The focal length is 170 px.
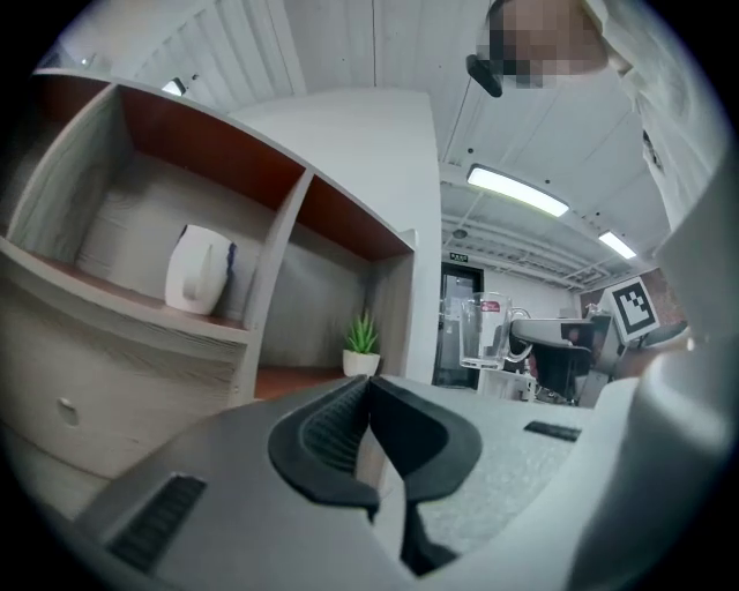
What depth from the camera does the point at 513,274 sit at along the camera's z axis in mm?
3083

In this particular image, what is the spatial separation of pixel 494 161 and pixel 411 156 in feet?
4.977

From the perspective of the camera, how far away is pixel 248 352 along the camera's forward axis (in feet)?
0.459

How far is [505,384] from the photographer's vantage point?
2.416 meters

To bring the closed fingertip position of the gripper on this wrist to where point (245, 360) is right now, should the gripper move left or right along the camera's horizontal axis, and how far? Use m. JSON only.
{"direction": "left", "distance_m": 0.123}

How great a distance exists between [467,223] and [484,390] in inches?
112.46

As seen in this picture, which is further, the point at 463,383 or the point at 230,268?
the point at 463,383

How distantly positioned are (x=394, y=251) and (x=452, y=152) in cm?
183.3

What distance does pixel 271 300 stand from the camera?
0.278 metres

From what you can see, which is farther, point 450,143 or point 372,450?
point 450,143

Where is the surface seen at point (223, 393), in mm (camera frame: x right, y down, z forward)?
(-204, 147, 183)

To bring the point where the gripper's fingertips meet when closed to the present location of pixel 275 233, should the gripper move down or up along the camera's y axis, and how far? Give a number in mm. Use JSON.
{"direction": "up", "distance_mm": 118}

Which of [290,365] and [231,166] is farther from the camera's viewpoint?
[290,365]

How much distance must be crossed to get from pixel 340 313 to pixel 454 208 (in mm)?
2469

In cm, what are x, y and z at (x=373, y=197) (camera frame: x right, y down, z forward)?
(2.1, -31.9, 56.1)

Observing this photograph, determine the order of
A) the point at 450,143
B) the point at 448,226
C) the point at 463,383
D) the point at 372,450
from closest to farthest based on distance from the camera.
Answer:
the point at 372,450
the point at 450,143
the point at 448,226
the point at 463,383

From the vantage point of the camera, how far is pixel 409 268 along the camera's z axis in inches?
13.88

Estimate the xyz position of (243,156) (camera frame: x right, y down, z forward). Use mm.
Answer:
(-164, -176, 165)

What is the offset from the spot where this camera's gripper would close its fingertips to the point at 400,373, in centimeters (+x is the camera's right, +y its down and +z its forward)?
(5.2, 10.2, 19.0)

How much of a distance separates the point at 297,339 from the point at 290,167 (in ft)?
0.916

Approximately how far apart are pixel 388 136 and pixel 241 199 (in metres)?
0.781

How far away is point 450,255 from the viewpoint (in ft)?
8.458

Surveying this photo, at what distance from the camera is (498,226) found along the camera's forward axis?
2037mm

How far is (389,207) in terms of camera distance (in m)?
0.548

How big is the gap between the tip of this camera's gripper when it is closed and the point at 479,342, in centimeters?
17.3

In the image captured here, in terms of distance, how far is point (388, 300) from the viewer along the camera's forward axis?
368 millimetres

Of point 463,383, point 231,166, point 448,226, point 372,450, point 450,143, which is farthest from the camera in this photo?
point 463,383
